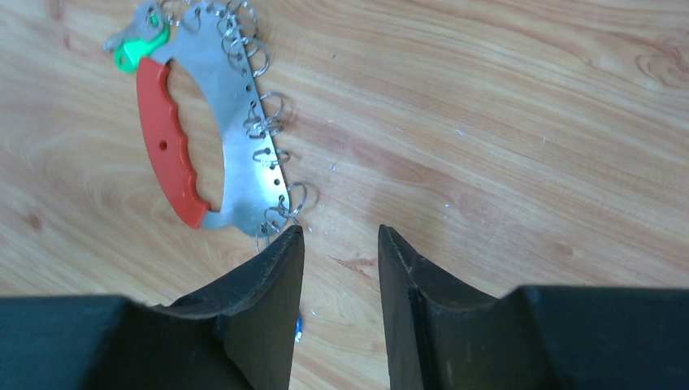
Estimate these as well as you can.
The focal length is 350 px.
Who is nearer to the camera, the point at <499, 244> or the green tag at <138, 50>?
the point at <499, 244>
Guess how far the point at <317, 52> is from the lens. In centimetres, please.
20.4cm
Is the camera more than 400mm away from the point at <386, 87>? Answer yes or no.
no
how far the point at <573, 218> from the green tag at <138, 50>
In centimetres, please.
28.4cm
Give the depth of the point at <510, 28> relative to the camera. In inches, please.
7.0in
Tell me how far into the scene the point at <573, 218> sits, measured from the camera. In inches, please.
7.1in
